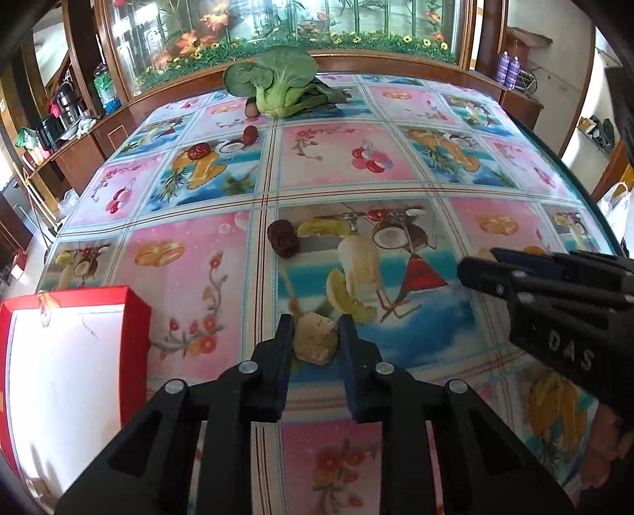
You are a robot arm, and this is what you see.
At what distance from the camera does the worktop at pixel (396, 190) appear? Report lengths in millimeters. 191 millimeters
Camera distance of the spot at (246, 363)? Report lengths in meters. 0.079 meters
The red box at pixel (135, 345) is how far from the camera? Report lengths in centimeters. 11.0 centimeters
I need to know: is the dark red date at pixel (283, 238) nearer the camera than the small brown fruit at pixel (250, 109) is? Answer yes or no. Yes
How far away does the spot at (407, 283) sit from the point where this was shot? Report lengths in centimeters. 14.4 centimeters
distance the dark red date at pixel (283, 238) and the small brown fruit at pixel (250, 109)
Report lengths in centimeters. 24.9 centimeters
